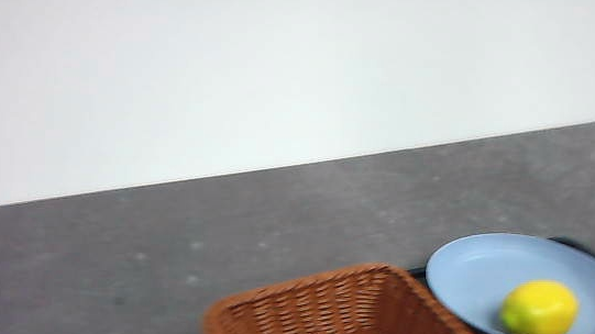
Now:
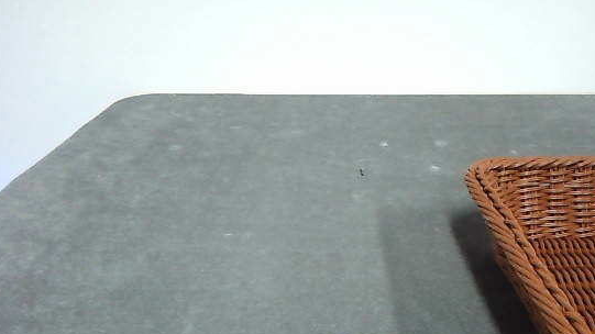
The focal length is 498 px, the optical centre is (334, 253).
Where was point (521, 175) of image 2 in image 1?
[254, 306]
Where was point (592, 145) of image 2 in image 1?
[325, 225]
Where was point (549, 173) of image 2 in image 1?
[276, 299]
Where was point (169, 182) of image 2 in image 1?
out of view
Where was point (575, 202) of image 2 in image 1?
[302, 317]
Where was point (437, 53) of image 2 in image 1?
[182, 143]
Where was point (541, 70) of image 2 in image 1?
[281, 147]
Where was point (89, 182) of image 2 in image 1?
out of view
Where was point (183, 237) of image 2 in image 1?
out of view
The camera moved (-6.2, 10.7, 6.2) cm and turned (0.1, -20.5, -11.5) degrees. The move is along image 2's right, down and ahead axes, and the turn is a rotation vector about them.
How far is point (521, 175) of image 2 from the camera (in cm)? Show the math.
Match in image 1: (254, 306)
Lens distortion: small
Without the rotation = (254, 306) rotated by (-0.1, 20.5, 11.5) degrees = (424, 308)
Disparity in y = 308 - 175 = 133 px
Pixels from centre = 308 - 253 = 55 px
Depth = (focal length * move down - pixels from centre * move ahead) / disparity = (498 * 10.7 - 55 * 6.2) / 133 = (5328.6 - 341) / 133 = 4987.6 / 133 = 37.5 cm
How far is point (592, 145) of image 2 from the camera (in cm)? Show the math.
Match in image 1: (325, 225)
Lens distortion: small
Without the rotation = (325, 225) rotated by (-0.1, 20.5, 11.5) degrees = (515, 242)
Disparity in y = 242 - 145 = 97 px
Pixels from centre = 242 - 253 = -11 px
Depth = (focal length * move down - pixels from centre * move ahead) / disparity = (498 * 10.7 - (-11) * 6.2) / 97 = (5328.6 - (-68.2)) / 97 = 5396.8 / 97 = 55.6 cm
